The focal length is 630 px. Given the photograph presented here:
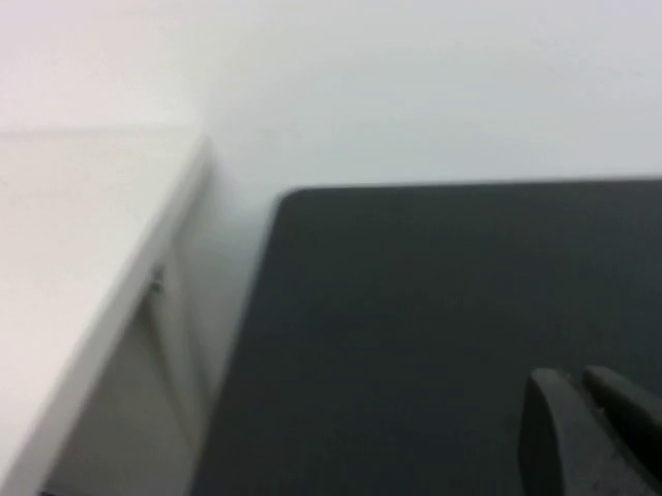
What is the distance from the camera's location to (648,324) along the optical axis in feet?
1.676

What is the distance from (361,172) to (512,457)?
363 millimetres

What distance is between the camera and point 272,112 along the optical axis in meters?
0.645

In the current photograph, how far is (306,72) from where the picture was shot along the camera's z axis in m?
0.622

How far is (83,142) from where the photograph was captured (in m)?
0.685

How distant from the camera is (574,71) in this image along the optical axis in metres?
0.622

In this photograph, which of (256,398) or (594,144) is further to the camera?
(594,144)

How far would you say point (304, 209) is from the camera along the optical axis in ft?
2.195

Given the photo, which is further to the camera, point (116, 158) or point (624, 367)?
point (116, 158)

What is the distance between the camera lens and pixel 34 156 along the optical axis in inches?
25.95

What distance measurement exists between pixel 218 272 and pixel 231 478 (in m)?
0.395

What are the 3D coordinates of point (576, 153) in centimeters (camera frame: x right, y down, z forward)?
(25.6, -10.6, 66.9)

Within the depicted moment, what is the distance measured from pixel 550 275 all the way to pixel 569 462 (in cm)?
50.7

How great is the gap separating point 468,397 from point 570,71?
0.357 meters

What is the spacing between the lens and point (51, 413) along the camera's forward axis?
408mm

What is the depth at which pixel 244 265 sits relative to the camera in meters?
0.751

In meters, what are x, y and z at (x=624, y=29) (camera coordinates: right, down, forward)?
(0.275, -0.213, 0.601)

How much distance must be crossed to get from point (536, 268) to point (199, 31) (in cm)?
38.7

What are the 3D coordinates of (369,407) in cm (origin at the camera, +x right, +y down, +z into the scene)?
(2.5, 10.7, 43.9)

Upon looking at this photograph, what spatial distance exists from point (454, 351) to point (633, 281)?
18.9 centimetres
